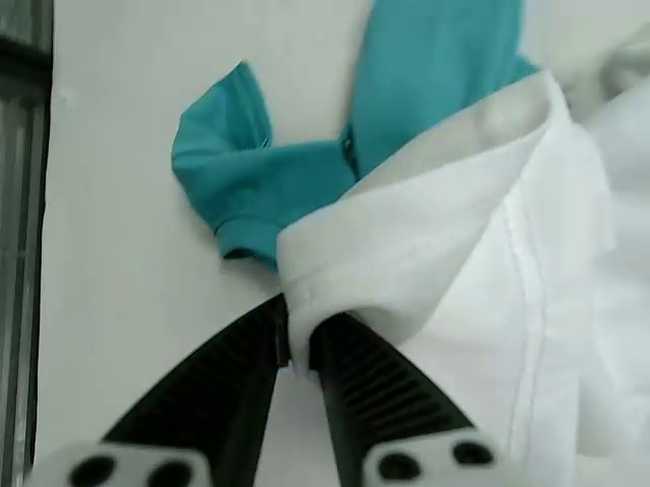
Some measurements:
The surface at <331, 59>: more than 10 cm from the lens or not?
Answer:
yes
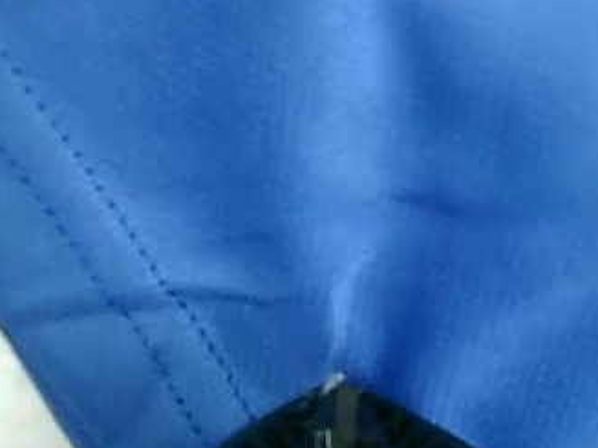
The surface at <498, 267>: more than 5 cm from the lens or not?
Answer:
yes
